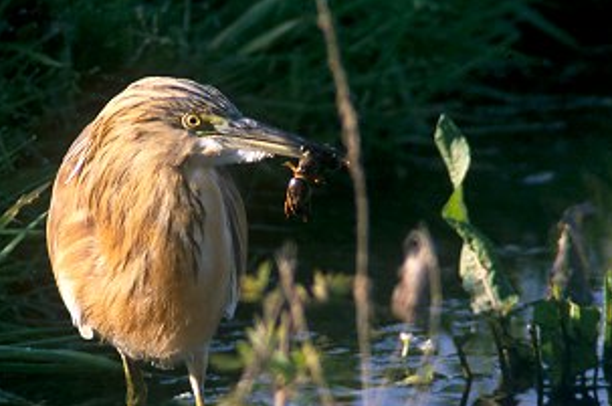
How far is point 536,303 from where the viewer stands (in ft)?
38.5

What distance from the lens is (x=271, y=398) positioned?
12152 millimetres

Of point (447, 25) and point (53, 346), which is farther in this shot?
point (447, 25)

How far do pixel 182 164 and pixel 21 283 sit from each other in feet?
8.34

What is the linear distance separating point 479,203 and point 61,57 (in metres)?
2.18

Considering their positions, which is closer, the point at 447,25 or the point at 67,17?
the point at 67,17

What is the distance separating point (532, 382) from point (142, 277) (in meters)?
1.33

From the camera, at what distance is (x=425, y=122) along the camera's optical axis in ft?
59.7

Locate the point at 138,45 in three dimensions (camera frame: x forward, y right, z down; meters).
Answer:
(15.19, -0.59, -0.55)

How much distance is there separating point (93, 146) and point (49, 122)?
278 centimetres

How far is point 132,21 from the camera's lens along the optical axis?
15.3 metres

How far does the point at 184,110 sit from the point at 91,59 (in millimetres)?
3760

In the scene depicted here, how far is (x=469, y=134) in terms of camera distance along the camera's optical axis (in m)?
18.0

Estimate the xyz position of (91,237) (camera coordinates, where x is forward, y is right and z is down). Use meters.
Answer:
(11.98, -0.59, 0.09)

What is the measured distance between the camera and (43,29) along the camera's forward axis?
14.8 metres

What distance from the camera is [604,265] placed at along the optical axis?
47.0ft

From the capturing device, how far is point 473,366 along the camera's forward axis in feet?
41.7

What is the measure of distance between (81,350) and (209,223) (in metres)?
1.75

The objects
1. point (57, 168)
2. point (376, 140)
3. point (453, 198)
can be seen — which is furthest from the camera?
point (376, 140)

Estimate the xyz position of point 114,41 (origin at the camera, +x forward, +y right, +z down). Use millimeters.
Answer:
(14918, -659, -555)

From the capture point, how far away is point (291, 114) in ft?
54.4

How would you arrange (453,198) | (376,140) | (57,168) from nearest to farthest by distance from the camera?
1. (453,198)
2. (57,168)
3. (376,140)

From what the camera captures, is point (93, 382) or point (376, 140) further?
point (376, 140)
